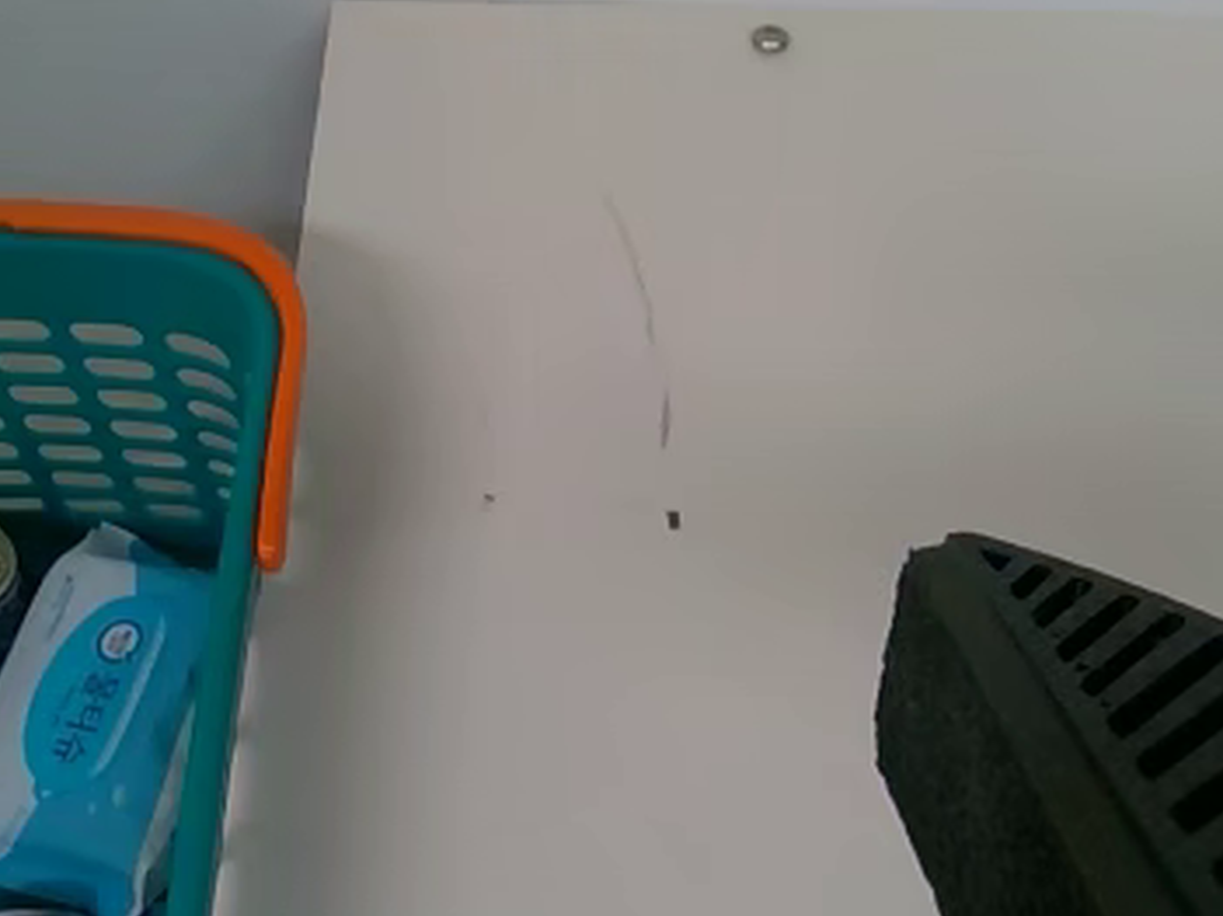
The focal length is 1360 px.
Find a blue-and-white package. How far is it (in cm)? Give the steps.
Pixel: (57, 813)
Edge pixels: (31, 892), (154, 551)
Size in the image = √((154 − 31)² + (892 − 551)²) = 363 px
True size ≈ 13.3 cm
Distance = focal length × true size / size in the image = 1360 × 13.3 / 363 = 49.8 cm
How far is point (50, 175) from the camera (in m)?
0.629
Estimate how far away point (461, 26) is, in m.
0.529
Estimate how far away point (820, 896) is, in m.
0.370
